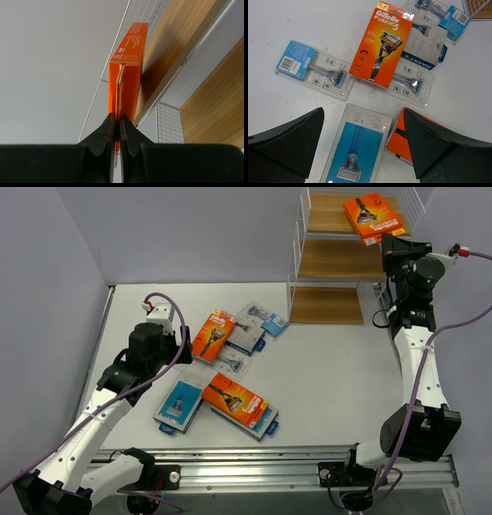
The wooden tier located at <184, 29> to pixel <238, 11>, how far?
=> About 211 millimetres.
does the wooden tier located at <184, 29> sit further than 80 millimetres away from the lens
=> Yes
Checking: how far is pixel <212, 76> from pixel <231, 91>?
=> About 82 millimetres.
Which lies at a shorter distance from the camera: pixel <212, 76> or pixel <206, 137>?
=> I'd say pixel <206, 137>.
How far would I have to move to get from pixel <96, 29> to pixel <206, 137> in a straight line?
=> That's roughly 325 millimetres.
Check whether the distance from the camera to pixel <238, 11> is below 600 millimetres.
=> Yes
